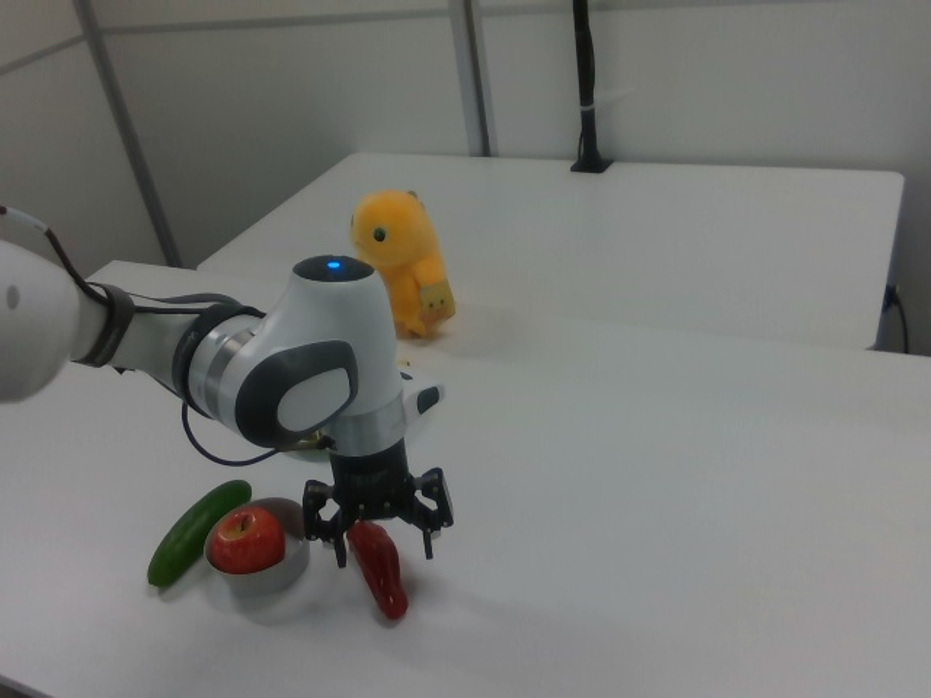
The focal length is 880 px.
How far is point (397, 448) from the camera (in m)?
0.843
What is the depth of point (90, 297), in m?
0.679
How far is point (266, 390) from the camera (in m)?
0.694
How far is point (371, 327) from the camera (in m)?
0.756
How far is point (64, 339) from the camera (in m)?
0.565
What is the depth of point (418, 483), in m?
0.882
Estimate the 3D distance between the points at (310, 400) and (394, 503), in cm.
20.3
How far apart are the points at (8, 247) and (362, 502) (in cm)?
43.1
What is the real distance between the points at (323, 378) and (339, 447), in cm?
11.3
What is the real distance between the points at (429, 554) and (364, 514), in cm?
8.7
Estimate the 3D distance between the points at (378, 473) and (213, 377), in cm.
19.6
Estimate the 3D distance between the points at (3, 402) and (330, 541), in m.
0.414
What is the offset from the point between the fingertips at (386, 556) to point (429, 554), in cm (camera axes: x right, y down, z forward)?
4.7, -0.5, -1.4
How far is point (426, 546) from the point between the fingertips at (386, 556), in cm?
5.1
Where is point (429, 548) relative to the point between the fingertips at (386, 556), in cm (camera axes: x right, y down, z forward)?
4.7, -1.2, -1.8
